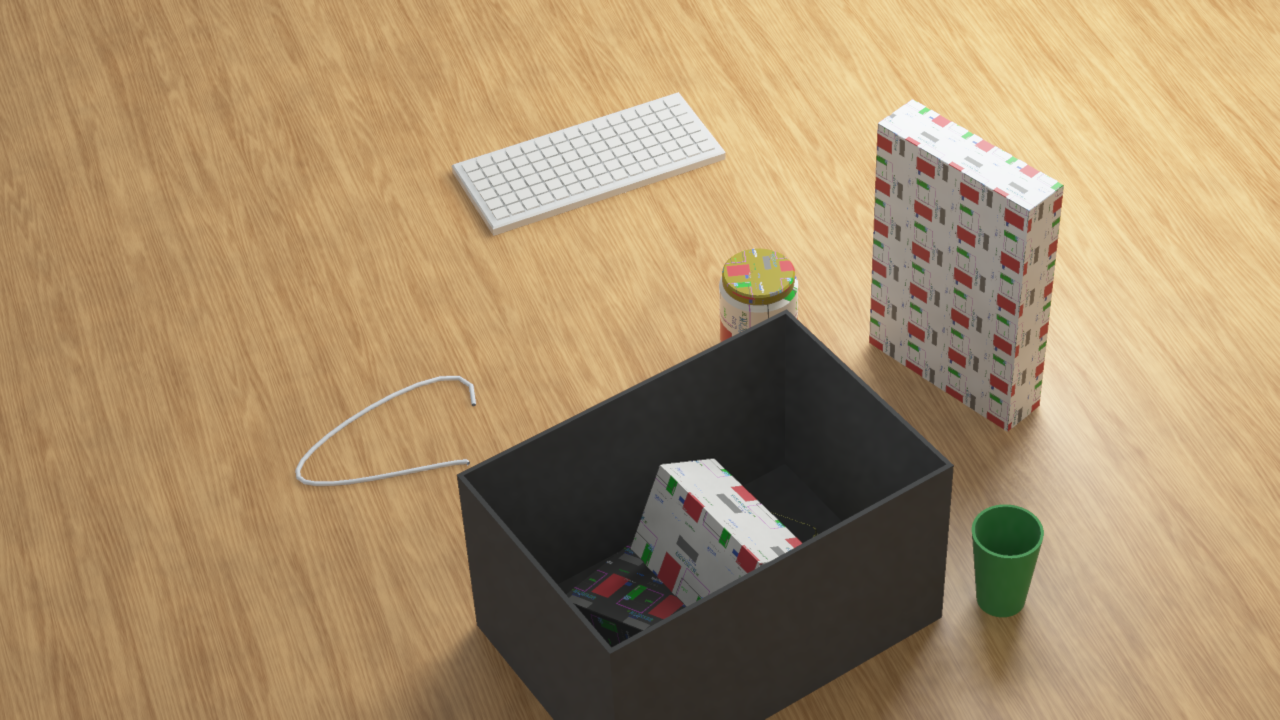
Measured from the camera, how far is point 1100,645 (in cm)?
235.7

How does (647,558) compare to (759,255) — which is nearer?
(647,558)

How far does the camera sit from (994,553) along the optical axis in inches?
91.06

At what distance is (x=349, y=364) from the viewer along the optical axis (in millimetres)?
2676

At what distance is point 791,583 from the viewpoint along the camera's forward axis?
2194mm

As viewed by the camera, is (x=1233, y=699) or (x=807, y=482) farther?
(x=807, y=482)

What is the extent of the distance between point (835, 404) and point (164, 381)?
30.39 inches

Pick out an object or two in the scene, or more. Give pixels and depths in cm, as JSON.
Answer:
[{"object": "box", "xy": [962, 263], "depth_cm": 246.9}, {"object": "keyboard", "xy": [587, 163], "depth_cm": 288.1}]

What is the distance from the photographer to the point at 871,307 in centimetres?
262.9

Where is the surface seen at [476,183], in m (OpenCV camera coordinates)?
(-0.193, -0.209, 2.863)

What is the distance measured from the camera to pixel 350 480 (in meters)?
2.545

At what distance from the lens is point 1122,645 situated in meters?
2.356

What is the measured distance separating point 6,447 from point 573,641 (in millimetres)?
778

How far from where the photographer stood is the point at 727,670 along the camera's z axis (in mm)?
2218

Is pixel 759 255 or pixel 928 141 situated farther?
pixel 759 255

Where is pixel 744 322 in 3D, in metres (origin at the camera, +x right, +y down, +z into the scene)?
(0.112, -0.040, 2.587)

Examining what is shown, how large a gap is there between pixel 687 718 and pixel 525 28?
1173 millimetres

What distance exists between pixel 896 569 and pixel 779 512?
0.233 m
